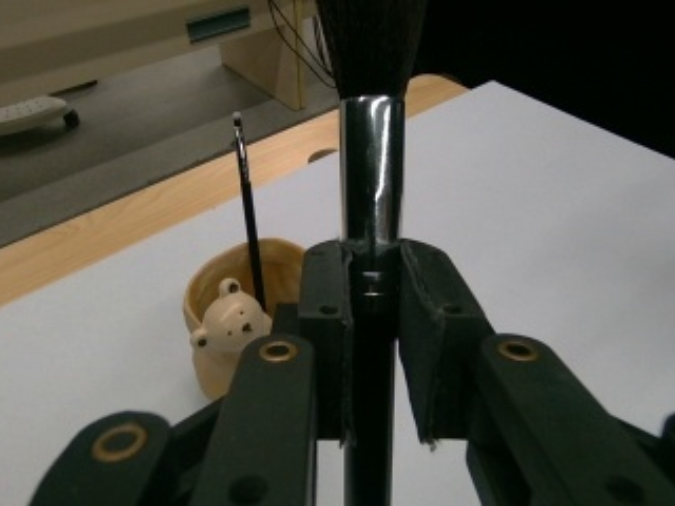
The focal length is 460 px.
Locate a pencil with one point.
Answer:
(247, 211)

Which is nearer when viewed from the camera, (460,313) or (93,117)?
(460,313)

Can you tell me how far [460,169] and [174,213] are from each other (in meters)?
0.283

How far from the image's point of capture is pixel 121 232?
0.415m

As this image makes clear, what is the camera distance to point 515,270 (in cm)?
35.9

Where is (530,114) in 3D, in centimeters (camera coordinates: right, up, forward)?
(22.1, 15.8, 52.8)

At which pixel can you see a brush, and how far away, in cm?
[370,159], 8.3 cm

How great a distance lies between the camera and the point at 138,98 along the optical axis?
183.2 centimetres

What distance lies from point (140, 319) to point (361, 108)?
0.956ft

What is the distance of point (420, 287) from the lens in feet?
0.259

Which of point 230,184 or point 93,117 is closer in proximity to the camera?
point 230,184

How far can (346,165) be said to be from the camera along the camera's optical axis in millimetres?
85

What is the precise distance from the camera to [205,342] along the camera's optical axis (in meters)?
0.206

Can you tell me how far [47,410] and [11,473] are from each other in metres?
0.037

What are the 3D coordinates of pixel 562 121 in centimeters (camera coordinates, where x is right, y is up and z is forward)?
(25.2, 14.8, 51.8)

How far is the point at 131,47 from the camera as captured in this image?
127.1 centimetres

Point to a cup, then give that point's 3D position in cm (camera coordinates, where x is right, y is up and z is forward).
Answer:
[233,317], at (-4.7, -2.9, 20.3)

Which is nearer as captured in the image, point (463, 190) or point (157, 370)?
point (157, 370)

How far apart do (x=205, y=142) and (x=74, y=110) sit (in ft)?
1.705

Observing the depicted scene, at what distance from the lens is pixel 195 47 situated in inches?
54.72
